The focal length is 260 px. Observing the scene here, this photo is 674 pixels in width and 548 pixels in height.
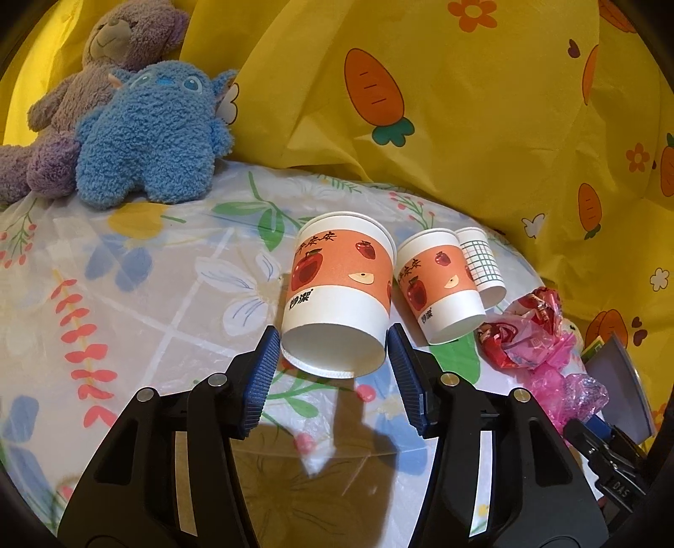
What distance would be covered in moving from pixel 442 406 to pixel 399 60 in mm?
399

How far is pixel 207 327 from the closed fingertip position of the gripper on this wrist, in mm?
83

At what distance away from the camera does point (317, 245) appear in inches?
5.52

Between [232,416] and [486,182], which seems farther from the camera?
[486,182]

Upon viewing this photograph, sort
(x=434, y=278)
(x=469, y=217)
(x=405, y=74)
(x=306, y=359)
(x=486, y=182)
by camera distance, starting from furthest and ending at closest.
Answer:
(x=469, y=217) → (x=486, y=182) → (x=405, y=74) → (x=434, y=278) → (x=306, y=359)

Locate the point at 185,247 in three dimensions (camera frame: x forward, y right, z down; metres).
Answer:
(0.189, -0.123, -0.018)

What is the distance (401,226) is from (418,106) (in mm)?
195

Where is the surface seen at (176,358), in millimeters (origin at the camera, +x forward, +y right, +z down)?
(125, -93, 54)

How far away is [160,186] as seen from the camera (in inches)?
7.92

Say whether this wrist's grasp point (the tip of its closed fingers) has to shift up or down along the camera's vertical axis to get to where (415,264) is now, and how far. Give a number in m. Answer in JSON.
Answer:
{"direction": "up", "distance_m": 0.038}

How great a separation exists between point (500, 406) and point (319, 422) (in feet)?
0.327

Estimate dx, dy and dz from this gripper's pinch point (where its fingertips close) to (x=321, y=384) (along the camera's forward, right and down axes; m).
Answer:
(0.016, -0.007, 0.037)

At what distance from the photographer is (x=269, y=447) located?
10.8cm

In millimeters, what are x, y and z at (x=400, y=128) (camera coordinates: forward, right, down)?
(348, 104, -217)

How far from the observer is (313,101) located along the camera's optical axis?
0.890 ft

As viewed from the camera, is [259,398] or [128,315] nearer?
[259,398]

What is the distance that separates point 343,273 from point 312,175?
24.6cm

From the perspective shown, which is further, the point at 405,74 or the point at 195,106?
the point at 405,74

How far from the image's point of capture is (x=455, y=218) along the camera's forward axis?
38.0cm

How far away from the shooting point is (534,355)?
17.3 centimetres

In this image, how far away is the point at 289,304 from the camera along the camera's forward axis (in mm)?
124

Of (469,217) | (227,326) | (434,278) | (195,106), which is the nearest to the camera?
(227,326)

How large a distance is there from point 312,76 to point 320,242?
19.8cm

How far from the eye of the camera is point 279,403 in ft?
0.425

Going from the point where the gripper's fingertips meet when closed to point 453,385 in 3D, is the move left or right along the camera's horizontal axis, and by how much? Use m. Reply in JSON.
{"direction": "right", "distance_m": 0.038}

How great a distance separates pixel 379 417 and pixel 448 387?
9.0 centimetres

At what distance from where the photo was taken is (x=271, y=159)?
29.0 cm
